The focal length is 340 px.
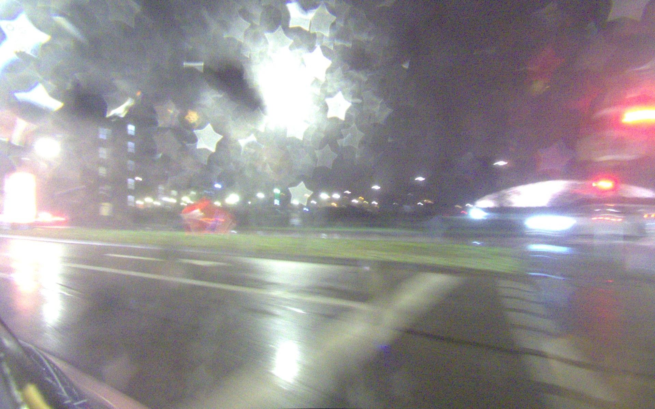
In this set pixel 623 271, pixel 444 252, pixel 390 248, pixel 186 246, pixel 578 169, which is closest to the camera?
pixel 623 271

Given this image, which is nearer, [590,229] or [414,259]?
[414,259]

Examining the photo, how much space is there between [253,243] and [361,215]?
5849cm

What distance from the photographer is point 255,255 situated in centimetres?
998

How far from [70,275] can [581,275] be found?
11059mm

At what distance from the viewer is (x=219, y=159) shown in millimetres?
28876

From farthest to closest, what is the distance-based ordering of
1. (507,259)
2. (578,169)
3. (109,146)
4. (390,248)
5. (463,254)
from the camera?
(109,146)
(578,169)
(390,248)
(463,254)
(507,259)

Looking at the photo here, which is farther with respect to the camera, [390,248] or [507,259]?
[390,248]

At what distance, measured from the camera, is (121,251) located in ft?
41.3

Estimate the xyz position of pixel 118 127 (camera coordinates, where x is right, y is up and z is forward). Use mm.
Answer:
(-47057, 16915, 78466)

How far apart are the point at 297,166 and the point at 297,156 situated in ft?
8.97

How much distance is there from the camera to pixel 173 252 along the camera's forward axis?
11.8 m

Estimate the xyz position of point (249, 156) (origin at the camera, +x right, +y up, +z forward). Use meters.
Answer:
(-6.46, 4.08, 30.27)

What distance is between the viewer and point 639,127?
6.24m

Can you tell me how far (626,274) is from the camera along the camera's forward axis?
6559 millimetres

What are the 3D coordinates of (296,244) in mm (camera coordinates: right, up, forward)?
(-925, -1462, 12364)

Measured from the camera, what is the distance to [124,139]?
79.3 metres

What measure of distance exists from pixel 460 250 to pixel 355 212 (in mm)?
60563

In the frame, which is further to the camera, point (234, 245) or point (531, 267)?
point (234, 245)

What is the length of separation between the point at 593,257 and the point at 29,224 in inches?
1262

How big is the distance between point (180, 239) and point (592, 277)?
14.7 meters

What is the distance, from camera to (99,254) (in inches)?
467

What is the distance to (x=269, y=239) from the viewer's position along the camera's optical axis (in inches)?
598
